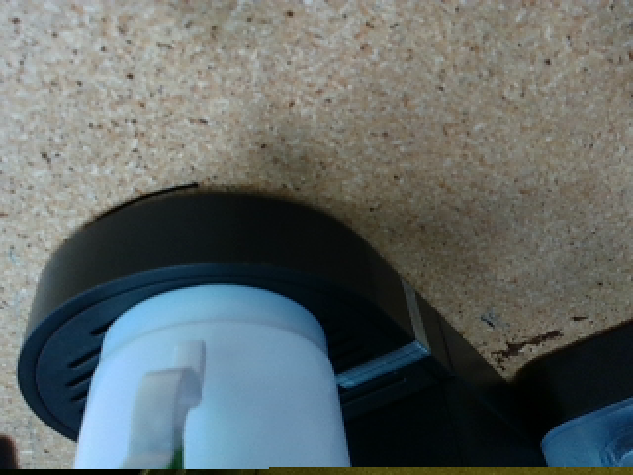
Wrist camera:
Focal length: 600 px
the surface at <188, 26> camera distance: 13.7 cm
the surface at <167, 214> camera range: 16.4 cm
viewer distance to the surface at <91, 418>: 14.5 cm
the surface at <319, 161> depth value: 17.0 cm
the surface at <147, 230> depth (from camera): 16.2 cm
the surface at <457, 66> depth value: 15.3 cm
